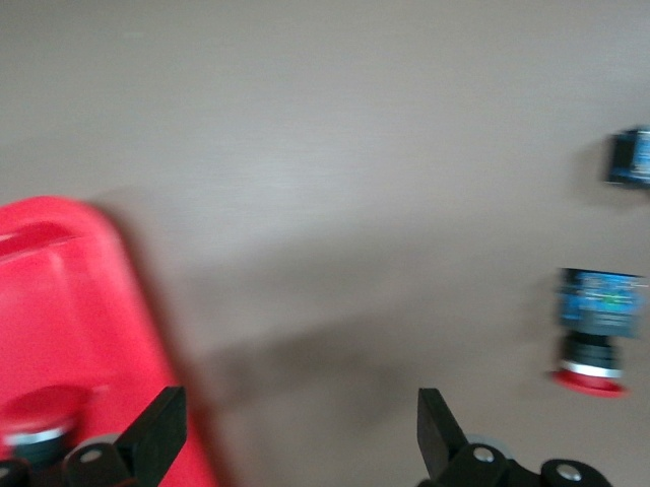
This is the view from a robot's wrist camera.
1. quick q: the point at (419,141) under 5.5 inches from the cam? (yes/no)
No.
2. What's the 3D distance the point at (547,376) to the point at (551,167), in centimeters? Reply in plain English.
The vector from the point at (547,376) to the point at (551,167) has a length of 14.3 centimeters.
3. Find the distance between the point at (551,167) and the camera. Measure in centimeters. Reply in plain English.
The estimated depth of the point at (551,167) from the camera is 26.1 centimeters.
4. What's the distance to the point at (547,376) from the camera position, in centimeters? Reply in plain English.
The estimated depth of the point at (547,376) from the camera is 27.1 centimeters.
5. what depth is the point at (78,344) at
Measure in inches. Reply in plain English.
The depth of the point at (78,344) is 9.7 inches.
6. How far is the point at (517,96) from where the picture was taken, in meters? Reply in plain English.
From the viewpoint of this photo, the point at (517,96) is 0.256 meters away.
